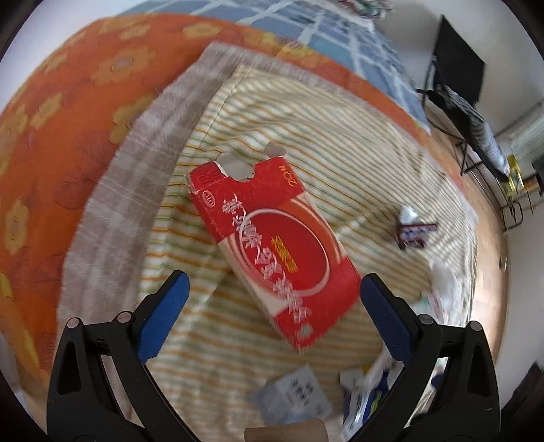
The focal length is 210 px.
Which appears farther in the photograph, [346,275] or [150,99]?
[150,99]

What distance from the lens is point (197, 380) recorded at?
117 mm

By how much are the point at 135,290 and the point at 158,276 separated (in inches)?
0.97

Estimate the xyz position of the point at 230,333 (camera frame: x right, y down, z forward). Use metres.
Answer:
(-0.032, 0.090, 0.138)

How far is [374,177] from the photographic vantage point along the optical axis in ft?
0.751

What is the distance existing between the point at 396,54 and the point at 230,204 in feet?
3.723

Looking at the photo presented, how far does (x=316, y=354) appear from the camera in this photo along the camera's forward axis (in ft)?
0.500

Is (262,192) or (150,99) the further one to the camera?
(150,99)

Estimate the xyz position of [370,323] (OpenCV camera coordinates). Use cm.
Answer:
(10.0, 11.2, 17.7)

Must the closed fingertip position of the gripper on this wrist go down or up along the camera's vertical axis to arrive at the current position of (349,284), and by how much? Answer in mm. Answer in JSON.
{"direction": "down", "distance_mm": 21}

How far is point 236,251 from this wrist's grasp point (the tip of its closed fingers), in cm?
2.6

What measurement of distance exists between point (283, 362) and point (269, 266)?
0.089 metres

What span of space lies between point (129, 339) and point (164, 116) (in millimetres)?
197

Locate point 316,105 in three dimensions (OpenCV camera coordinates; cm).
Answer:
(5.3, -13.3, 22.9)

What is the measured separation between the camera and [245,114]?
0.640 feet

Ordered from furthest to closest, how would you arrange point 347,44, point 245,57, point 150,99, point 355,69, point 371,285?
1. point 347,44
2. point 355,69
3. point 245,57
4. point 150,99
5. point 371,285

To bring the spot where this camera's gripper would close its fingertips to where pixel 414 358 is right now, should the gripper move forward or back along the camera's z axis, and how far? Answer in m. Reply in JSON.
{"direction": "back", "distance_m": 0.085}

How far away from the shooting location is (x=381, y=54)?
0.550 metres

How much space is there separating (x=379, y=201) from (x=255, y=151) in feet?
0.492

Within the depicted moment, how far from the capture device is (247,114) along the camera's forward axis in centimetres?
19.6

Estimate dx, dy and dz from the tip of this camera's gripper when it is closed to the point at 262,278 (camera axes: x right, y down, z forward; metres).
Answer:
(-0.006, 0.007, 0.003)

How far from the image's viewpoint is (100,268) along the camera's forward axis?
122 millimetres

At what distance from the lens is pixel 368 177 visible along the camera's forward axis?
8.85 inches

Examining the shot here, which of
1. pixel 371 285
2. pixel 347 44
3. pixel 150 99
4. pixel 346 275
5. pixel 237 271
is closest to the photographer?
pixel 371 285

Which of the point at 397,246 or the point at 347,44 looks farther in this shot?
the point at 347,44

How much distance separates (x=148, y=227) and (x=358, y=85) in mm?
407

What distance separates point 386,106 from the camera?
0.334m
